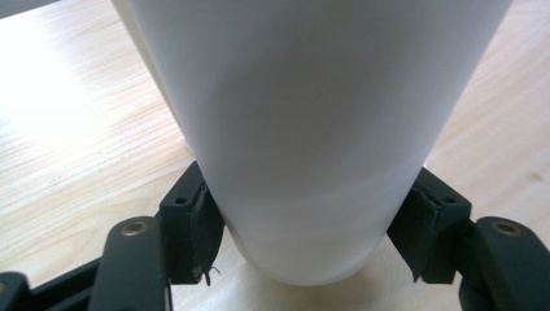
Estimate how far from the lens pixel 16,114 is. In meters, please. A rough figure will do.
0.22 m

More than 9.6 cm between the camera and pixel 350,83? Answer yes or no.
no

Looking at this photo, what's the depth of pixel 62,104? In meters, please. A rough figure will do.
0.22 m

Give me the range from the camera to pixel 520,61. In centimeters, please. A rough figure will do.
19 cm

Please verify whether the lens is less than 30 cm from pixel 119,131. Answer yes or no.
yes

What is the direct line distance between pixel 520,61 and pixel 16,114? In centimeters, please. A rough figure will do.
37 cm

